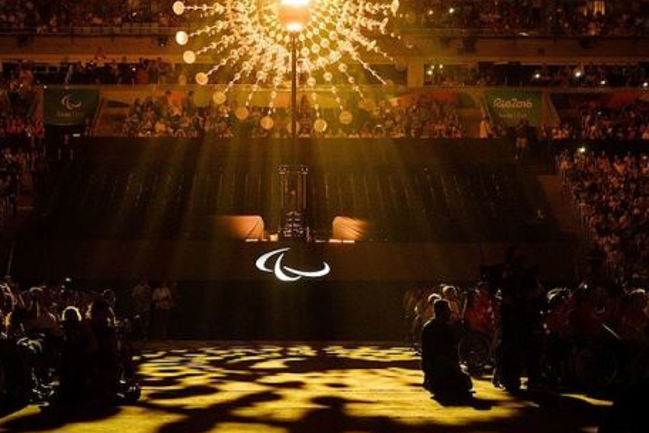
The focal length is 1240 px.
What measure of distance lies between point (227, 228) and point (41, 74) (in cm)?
1926

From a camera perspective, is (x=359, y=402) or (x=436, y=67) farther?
(x=436, y=67)

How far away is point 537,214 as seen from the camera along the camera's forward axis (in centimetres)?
3172

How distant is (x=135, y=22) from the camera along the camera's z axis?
4680cm

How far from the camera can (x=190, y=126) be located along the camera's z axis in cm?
3770

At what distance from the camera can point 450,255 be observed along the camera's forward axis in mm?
27398

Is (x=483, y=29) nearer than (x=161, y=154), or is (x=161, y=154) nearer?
(x=161, y=154)

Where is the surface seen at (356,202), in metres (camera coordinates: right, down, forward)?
(0.85, -0.36, 32.82)

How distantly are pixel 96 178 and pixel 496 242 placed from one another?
1141 cm

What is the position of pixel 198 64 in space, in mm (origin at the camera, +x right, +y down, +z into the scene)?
(-4552, -5479, 44663)

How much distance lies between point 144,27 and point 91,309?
34.6 m

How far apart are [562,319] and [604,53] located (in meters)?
34.1

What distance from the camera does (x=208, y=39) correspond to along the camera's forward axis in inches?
1818

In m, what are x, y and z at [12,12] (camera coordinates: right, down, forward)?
(-12.00, -7.85, 47.24)

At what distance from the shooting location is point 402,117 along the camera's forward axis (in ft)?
128

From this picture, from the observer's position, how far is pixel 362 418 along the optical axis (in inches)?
466

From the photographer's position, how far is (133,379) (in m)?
13.8

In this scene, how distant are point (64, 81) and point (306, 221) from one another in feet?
51.7

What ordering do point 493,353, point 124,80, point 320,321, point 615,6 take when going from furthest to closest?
point 615,6
point 124,80
point 320,321
point 493,353

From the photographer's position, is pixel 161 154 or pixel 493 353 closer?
pixel 493 353

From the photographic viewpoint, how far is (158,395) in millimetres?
13923

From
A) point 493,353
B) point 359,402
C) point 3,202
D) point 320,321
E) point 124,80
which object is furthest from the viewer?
point 124,80

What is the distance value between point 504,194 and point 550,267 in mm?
5524
